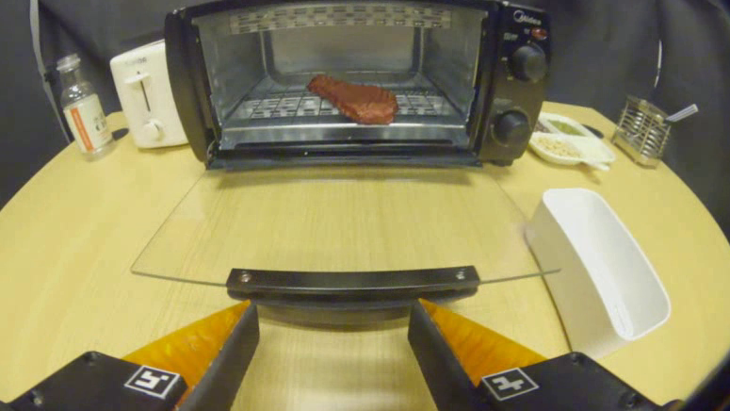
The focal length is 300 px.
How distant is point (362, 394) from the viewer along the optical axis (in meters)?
0.145

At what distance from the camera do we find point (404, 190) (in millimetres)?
282

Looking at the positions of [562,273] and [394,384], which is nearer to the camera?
[394,384]

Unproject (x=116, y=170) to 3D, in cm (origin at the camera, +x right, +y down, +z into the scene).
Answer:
(-34.7, -5.1, 31.6)

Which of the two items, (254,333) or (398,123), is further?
(398,123)

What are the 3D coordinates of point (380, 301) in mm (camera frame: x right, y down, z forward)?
(9, 63, 166)

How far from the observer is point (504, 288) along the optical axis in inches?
7.99

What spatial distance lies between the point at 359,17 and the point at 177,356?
0.348 m

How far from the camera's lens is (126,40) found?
447mm

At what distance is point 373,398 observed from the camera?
142 mm

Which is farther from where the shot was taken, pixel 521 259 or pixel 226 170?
pixel 226 170

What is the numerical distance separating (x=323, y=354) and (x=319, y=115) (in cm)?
25.4

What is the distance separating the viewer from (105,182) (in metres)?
0.295

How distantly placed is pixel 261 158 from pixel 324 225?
0.333 feet

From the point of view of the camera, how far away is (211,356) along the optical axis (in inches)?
3.52

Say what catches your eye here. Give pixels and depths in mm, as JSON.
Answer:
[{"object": "black toaster oven", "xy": [358, 77], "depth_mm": 432}]

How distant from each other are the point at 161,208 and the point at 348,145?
0.207 m

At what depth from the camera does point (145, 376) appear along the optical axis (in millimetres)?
59
